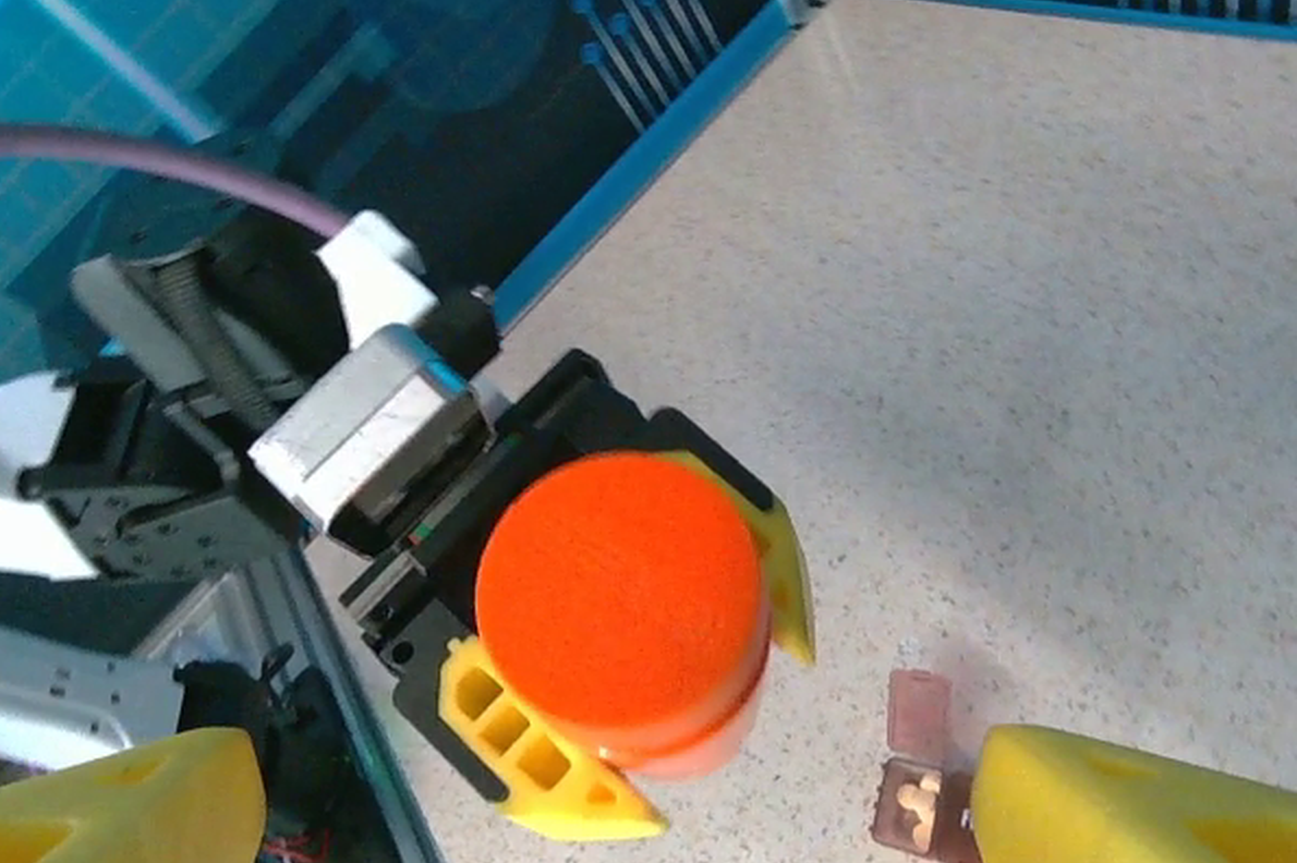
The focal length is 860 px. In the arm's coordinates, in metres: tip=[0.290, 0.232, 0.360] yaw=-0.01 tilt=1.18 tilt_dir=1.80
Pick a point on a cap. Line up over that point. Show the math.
Cap: pixel (617, 585)
Spot straight below the gripper: below the picture
Offset right in the picture ≈ -0.015 m
Offset up in the picture ≈ 0.040 m
Picture right, in the arm's axes = (cos(yaw), sin(yaw)) = (cos(-0.01), sin(-0.01)) = (1.000, -0.010)
Picture up, in the arm's axes = (-sin(yaw), cos(yaw)) = (0.010, 1.000)
Move = offset right · picture right + offset up · picture up = -0.015 · (1.000, -0.010) + 0.040 · (0.010, 1.000) = (-0.015, 0.040) m
New position = tip + move = (0.290, 0.232) + (-0.015, 0.040) = (0.275, 0.272) m
Length of the move = √((-0.015)² + 0.040²) = 0.043 m
Already lined up (within 0.02 m)? 0.043 ≥ 0.02, so no
